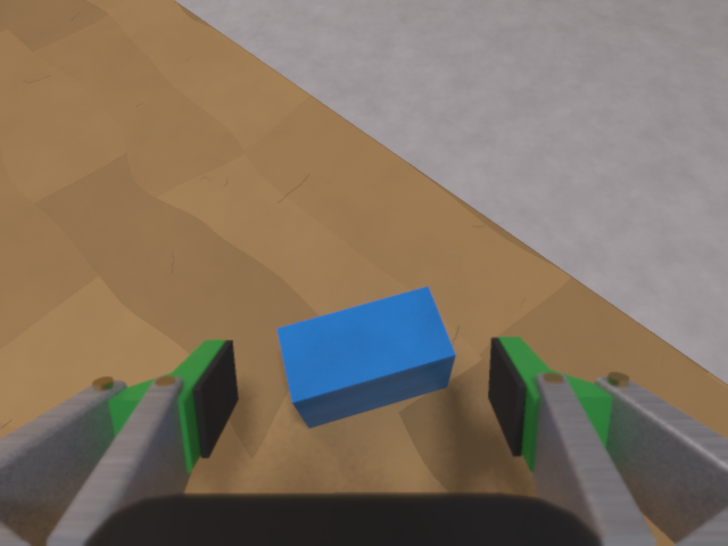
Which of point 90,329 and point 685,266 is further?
point 685,266

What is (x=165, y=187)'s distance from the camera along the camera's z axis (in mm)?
277

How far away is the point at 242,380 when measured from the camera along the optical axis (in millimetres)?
217

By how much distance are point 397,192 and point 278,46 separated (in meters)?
1.25

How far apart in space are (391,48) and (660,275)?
85.8 centimetres

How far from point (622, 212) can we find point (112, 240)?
994 millimetres

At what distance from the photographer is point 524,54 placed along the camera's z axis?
49.92 inches

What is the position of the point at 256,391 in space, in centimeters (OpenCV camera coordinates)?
(-4.6, 5.1, 21.4)

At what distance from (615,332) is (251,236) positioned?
7.00 inches

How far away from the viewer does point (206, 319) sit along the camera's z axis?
23.3cm

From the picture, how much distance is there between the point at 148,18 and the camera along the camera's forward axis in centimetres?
36.1

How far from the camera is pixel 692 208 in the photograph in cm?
99.6

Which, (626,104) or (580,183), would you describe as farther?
(626,104)

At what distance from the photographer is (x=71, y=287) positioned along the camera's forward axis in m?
0.25

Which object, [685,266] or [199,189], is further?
[685,266]

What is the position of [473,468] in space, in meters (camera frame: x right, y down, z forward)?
(0.043, 0.076, 0.193)

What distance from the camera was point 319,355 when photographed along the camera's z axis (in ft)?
0.59

